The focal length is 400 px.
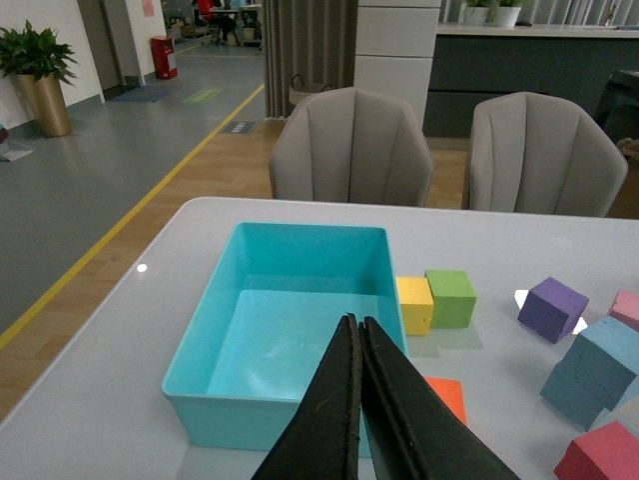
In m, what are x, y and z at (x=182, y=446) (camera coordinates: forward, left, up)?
(0.426, 0.147, -0.216)

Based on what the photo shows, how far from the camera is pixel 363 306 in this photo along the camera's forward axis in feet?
2.01

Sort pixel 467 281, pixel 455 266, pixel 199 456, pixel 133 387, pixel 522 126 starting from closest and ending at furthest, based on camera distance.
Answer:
pixel 199 456
pixel 133 387
pixel 467 281
pixel 455 266
pixel 522 126

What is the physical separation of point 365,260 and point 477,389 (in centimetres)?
24.8

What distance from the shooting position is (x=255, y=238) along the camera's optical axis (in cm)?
63.9

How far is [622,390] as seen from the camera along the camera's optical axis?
0.40 m

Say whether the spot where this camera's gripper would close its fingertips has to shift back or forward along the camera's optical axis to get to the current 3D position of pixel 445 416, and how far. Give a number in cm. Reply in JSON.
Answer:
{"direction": "back", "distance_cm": 3.6}

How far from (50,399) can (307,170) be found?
71.2cm

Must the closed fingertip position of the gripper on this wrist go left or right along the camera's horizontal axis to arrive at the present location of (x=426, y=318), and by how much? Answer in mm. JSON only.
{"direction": "right", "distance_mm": 138}

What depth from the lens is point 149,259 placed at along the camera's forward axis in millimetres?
726

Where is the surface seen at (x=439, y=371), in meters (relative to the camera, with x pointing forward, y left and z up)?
(0.514, -0.156, -0.163)

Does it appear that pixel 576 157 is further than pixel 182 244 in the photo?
Yes

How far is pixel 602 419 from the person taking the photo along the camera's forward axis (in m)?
0.46

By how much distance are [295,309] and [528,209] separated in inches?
29.66

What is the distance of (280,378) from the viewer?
0.50 meters

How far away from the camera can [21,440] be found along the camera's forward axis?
433mm

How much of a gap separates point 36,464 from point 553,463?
54.1cm

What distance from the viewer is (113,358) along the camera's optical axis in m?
0.53

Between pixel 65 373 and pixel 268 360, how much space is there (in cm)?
26.0

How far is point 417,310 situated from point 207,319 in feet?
0.90

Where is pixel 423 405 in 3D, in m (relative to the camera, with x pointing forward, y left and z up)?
(0.068, -0.018, -0.027)

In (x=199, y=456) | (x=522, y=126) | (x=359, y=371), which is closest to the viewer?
(x=359, y=371)

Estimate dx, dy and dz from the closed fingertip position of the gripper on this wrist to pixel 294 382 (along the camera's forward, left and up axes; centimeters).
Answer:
(39.3, 4.0, -14.9)

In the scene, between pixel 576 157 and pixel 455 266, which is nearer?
pixel 455 266

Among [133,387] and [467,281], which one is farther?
[467,281]

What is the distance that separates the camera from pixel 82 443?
430 mm

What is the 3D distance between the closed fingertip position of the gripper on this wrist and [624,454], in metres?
0.41
